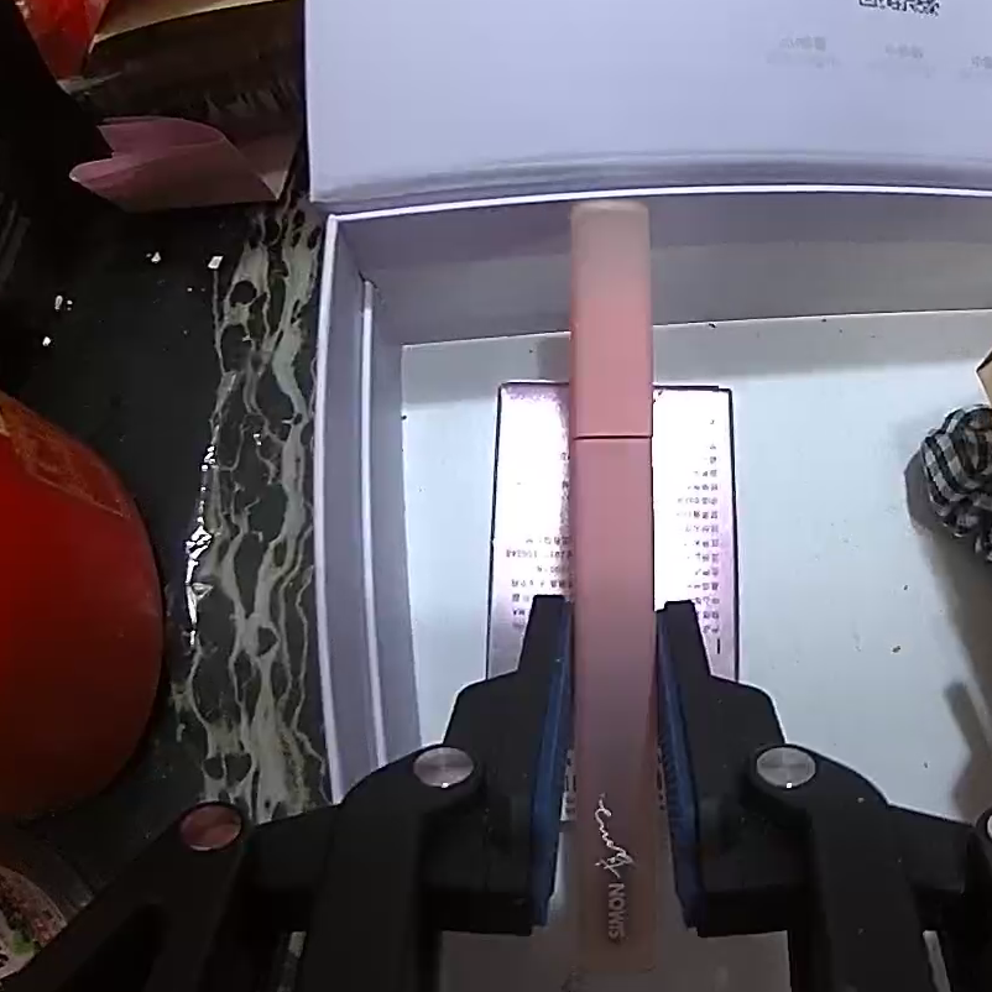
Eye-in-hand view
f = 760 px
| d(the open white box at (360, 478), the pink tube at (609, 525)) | 0.05m |
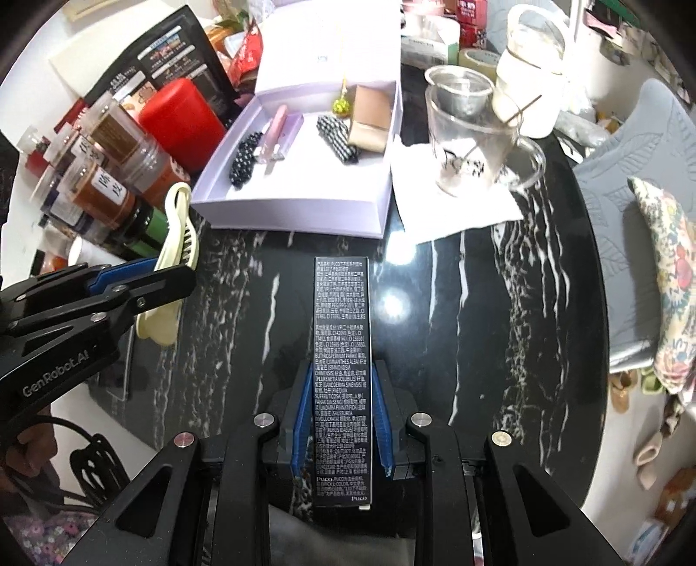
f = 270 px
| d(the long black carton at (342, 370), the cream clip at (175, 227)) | 0.12m |
